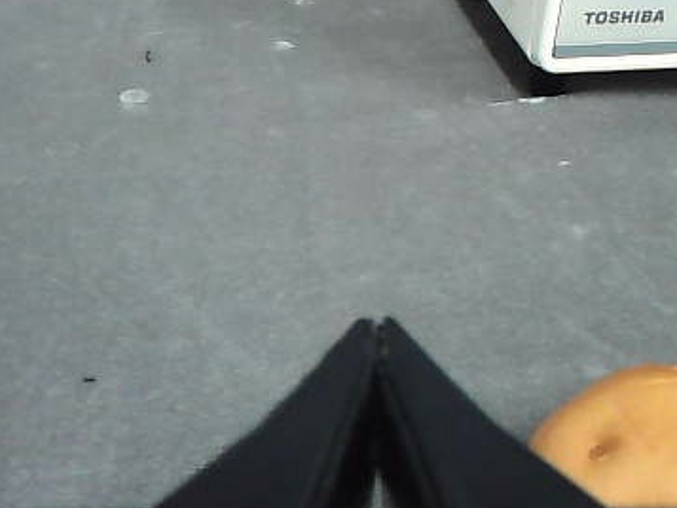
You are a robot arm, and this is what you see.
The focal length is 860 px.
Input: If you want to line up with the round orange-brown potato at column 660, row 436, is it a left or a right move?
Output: Right.
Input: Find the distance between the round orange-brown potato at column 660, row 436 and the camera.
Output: 19.5 centimetres.
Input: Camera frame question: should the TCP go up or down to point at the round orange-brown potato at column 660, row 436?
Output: Down.
